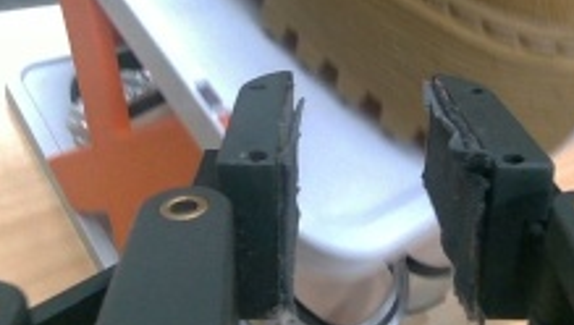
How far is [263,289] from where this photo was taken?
86mm

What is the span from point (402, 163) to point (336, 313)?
0.094m

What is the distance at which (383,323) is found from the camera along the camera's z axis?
9.08 inches

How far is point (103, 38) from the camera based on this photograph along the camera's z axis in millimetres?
204

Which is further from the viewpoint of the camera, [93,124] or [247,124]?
[93,124]

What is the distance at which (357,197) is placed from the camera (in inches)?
6.04

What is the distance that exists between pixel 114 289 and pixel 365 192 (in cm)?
10.1

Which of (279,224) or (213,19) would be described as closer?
(279,224)

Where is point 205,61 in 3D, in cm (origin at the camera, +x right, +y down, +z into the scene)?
(-2.4, -3.1, 17.4)

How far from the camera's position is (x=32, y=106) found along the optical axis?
0.342m

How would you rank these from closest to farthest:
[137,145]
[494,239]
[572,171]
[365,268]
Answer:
[494,239] → [365,268] → [137,145] → [572,171]

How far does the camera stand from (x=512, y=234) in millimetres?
81

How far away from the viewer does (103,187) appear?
25.4 centimetres

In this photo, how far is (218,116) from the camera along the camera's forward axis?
0.157 metres

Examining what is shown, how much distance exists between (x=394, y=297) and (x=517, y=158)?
16.9cm

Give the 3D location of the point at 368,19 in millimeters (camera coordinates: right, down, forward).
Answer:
(24, -41, 162)

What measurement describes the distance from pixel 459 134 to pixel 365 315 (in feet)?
0.545

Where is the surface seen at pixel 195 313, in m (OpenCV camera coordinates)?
(-0.009, 0.015, 0.059)

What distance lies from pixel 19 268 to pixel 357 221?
0.694 ft

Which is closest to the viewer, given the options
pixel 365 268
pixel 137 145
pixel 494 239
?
pixel 494 239

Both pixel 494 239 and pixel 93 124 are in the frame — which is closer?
pixel 494 239

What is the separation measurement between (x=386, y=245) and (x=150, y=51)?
0.294 feet

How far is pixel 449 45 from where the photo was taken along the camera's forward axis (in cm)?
15.2
